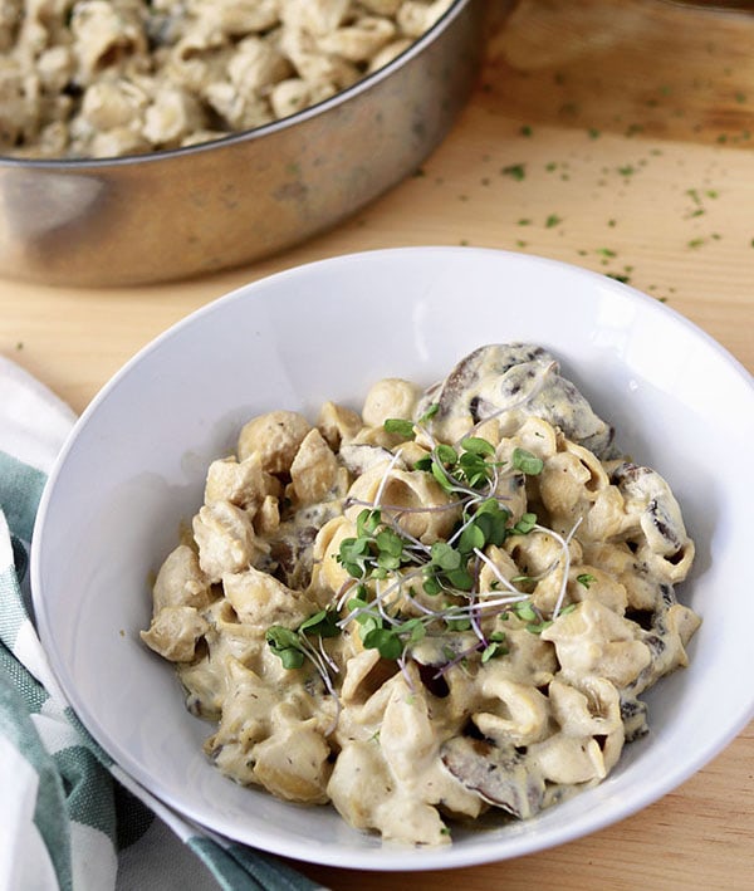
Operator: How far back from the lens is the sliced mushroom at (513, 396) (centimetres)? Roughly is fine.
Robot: The camera is 51 centimetres from the sliced mushroom at (513, 396).
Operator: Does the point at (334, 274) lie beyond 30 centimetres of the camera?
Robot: Yes
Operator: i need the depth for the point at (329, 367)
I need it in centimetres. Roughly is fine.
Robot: That's 55 centimetres.
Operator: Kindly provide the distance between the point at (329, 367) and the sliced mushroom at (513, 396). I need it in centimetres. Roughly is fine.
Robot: About 7 centimetres, straight-line.
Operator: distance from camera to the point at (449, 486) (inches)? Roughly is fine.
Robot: About 19 inches.
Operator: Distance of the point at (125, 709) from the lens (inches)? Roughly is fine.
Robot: Roughly 18 inches from the viewpoint.
